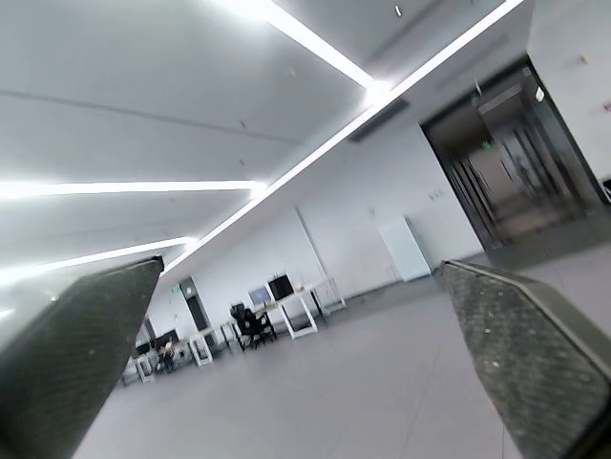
Input: Quick one: depth of the surface at (57, 29)?
Output: 1364 millimetres
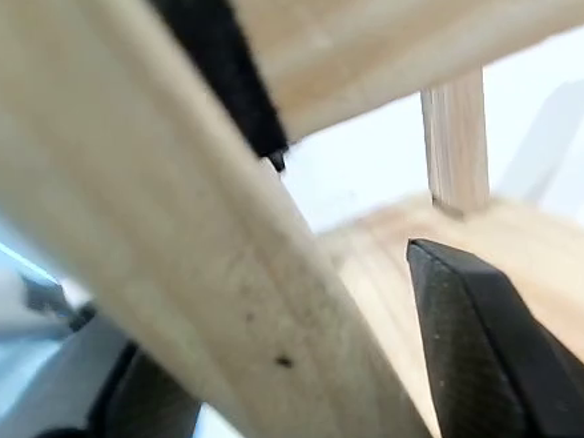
Input: Quick one: depth of the surface at (522, 324)?
Output: 61 millimetres
